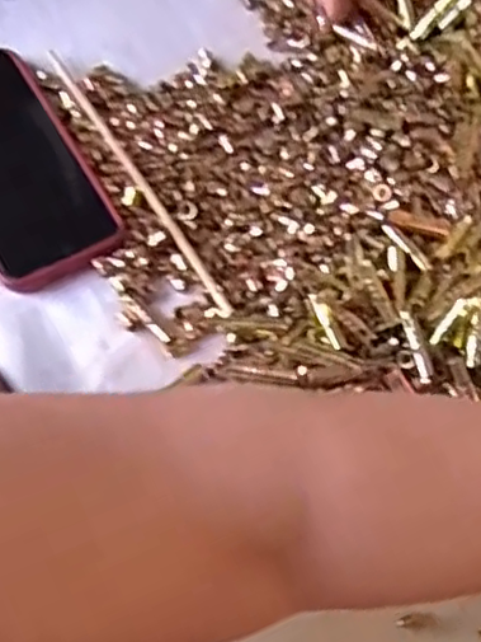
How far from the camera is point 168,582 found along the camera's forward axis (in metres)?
0.249

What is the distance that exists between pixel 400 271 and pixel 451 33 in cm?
17.8

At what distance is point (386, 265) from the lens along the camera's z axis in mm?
455

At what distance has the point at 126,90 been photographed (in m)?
0.528

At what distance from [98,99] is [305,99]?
0.130 m

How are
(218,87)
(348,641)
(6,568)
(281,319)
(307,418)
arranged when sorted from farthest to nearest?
(218,87) > (281,319) > (348,641) > (307,418) > (6,568)

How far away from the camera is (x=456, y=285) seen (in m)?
0.446

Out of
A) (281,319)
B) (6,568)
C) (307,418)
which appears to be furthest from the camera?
(281,319)

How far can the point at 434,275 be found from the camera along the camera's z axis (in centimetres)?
45.5

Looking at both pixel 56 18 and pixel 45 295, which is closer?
pixel 45 295

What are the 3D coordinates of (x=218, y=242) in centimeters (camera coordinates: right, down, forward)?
(-1.2, -4.6, 48.5)

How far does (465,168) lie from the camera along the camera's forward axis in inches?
19.93

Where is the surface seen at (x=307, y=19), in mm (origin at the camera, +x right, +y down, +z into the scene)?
(46, -199, 555)

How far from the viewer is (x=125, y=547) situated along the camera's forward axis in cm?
24.2

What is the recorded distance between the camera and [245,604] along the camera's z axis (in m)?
0.266

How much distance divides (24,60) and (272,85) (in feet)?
0.518

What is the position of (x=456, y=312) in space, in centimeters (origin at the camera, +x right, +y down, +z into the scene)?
(11.9, -0.5, 43.5)

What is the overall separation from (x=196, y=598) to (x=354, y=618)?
16.7cm

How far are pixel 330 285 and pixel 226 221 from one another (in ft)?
0.272

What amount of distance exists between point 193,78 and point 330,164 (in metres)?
0.107

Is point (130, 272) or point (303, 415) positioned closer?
point (303, 415)

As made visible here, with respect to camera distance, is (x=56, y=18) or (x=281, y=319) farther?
(x=56, y=18)

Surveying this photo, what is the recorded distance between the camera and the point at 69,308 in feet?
1.536
